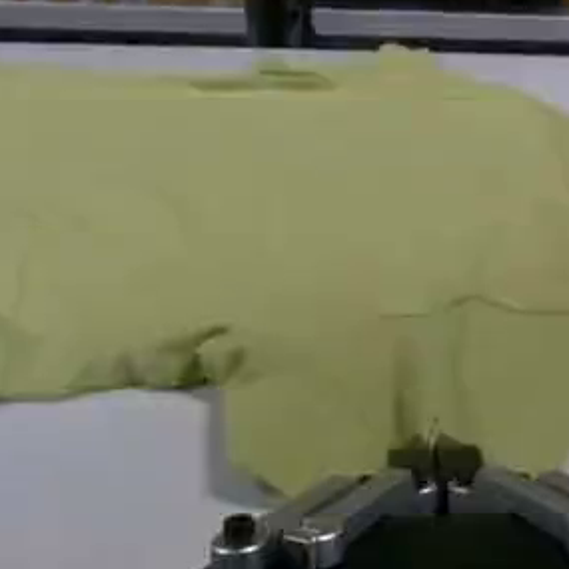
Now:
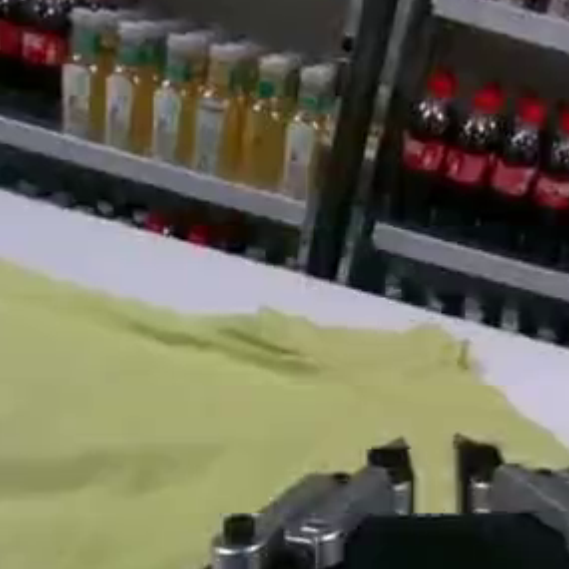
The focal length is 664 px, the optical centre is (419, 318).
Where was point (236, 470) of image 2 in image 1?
[289, 161]
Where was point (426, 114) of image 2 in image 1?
out of view
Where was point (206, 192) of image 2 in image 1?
[144, 22]
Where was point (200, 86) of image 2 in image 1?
out of view
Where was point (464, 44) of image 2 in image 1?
out of view
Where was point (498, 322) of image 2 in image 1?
hidden
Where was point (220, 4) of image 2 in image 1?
out of view
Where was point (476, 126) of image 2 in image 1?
out of view
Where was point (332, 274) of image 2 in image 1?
hidden
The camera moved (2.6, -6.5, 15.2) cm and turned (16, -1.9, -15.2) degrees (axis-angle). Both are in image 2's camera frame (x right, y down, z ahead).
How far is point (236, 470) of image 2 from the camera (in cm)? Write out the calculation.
In image 1: (289, 161)
Lens distortion: small
With the camera's turn undone = (289, 161) rotated by (-16, 1.9, 15.2) degrees = (335, 323)
Disparity in y = 323 - 470 = -147 px
Pixels from centre = 323 - 318 = 5 px
Depth = (focal length * move down - pixels from centre * move ahead) / disparity = (664 * (-6.5) - 5 * 15.2) / (-147) = (-4316 - 76) / (-147) = -4392 / (-147) = 29.9 cm
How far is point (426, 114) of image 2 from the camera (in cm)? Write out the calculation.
In image 1: out of view, so can't triangulate
Estimated depth: about 100.4 cm
